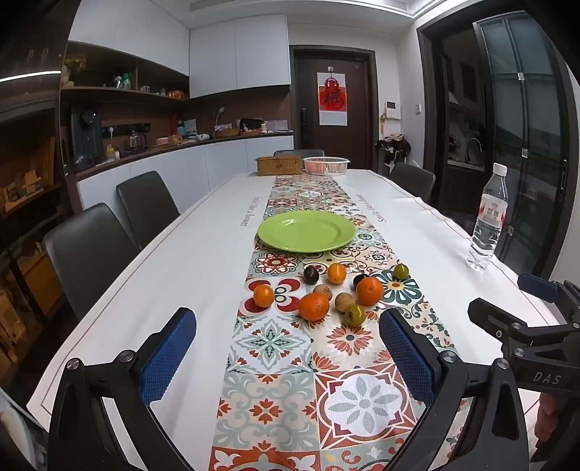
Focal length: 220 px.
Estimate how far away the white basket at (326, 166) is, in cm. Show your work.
Actual size ≈ 23.7 cm
Edge pixels: (304, 166), (347, 166)
Apparent size = 347 − 304 = 43 px
Depth = focal length × actual size ÷ apparent size = 220 × 23.7 ÷ 43 = 121.3 cm
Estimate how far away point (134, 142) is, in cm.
129.0
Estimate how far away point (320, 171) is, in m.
1.162
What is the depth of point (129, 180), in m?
0.903
